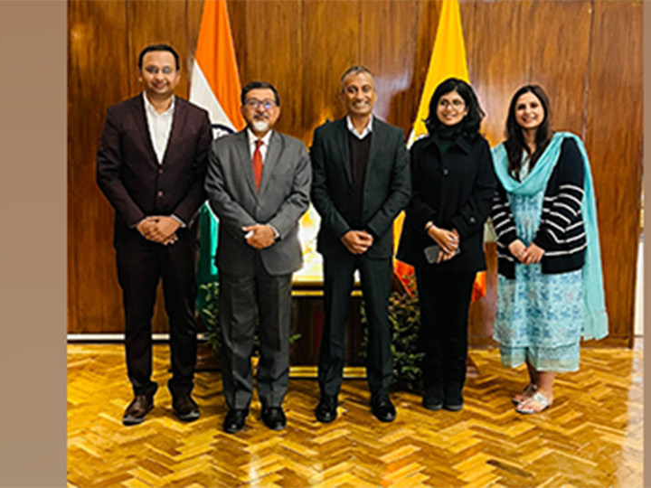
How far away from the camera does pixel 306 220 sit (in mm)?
4383

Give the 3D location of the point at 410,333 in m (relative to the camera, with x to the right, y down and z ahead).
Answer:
(0.41, 0.44, 3.72)

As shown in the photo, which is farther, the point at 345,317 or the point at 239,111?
the point at 239,111

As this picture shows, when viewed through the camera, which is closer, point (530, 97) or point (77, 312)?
point (530, 97)

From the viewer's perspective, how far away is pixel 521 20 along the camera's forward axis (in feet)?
14.2

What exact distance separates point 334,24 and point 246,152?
1.70 metres

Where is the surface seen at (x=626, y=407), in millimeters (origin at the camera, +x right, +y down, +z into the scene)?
(1359, 738, 3415)

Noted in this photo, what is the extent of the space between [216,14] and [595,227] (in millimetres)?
2271

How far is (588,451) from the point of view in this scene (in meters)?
2.86

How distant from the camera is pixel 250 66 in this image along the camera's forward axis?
14.5ft

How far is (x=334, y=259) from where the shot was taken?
313cm

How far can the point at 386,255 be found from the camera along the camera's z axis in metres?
3.14

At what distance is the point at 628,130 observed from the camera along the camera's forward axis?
14.3ft

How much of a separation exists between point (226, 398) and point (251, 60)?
2.11m

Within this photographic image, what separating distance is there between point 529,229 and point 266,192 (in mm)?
1134

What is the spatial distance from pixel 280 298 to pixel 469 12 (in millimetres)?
2230

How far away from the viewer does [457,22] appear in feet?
13.6

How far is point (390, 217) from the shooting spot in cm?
304

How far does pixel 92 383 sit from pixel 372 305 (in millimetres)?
1535

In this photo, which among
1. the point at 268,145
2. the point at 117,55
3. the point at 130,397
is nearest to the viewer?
the point at 268,145

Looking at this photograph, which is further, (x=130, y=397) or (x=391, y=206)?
(x=130, y=397)

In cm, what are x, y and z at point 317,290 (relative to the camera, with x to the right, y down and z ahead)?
(-4, 23, 382)

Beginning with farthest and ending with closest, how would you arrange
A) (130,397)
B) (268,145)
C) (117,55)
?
(117,55) > (130,397) > (268,145)
